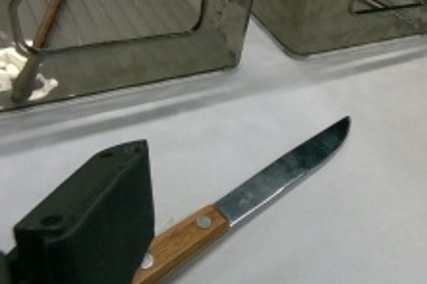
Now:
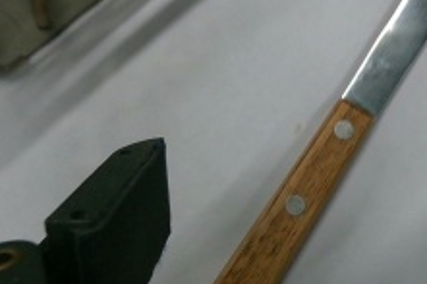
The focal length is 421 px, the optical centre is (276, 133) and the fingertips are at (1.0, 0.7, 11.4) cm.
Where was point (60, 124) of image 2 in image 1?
out of view
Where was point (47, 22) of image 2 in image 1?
[19, 96]
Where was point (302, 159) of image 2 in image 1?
[165, 232]
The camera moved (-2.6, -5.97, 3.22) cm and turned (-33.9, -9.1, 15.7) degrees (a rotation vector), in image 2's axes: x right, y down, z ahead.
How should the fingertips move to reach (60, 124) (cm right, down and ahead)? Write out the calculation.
In image 1: out of view, so can't triangulate
Depth ~ 14.2 cm
Right of the camera = (x - centre x) * depth / focal length = (60 - 276) * 14.2 / 421 = -7.3 cm
Down from the camera = (y - centre y) * depth / focal length = (124 - 133) * 14.2 / 421 = -0.3 cm
Offset = (right, down, depth) - fingertips = (-7.3, -0.3, 14.2) - (1.0, 0.7, 11.4) = (-8.3, -1.0, 2.8) cm
Between the fingers? no
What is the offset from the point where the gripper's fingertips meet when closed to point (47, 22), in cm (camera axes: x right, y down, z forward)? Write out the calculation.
In image 1: (19, 96)
Lens distortion: small
Without the rotation = (19, 96) rotated by (33.9, 9.1, -15.7) degrees = (27, -104)
Shift in y = -104 - 22 = -126 px
Pixels from centre = -104 - 133 = -237 px
Depth = (focal length * move down - pixels from centre * move ahead) / shift = (421 * (-5.97) - (-237) * 3.22) / (-126) = (-2513.37 - (-763.14)) / (-126) = -1750.23 / (-126) = 13.9 cm
Right of the camera = (x - centre x) * depth / focal length = (47 - 276) * 13.9 / 421 = -7.6 cm
Down from the camera = (y - centre y) * depth / focal length = (22 - 133) * 13.9 / 421 = -3.7 cm
Offset = (right, down, depth) - fingertips = (-7.6, -3.7, 13.9) - (1.0, 0.7, 11.4) = (-8.6, -4.4, 2.5) cm
Between the fingers? no
